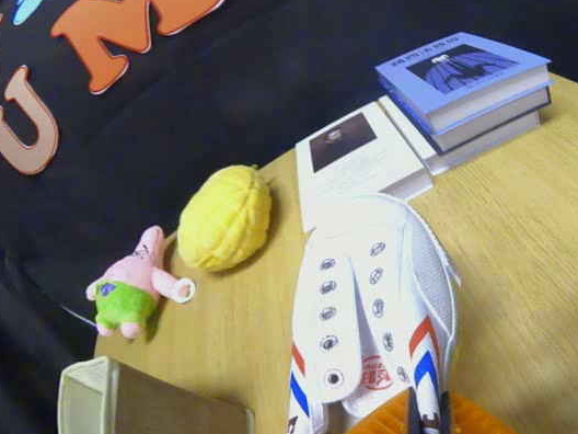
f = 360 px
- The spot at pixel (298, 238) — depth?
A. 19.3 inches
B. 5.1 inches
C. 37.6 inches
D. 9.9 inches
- A
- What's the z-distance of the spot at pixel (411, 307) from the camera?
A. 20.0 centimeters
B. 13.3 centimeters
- B
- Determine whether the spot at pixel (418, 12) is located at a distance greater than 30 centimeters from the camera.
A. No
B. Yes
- B
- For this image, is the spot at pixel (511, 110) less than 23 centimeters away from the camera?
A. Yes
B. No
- B
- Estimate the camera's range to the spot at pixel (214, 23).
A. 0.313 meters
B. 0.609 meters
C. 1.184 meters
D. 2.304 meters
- B
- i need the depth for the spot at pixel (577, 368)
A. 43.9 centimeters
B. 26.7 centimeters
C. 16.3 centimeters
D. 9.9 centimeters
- C
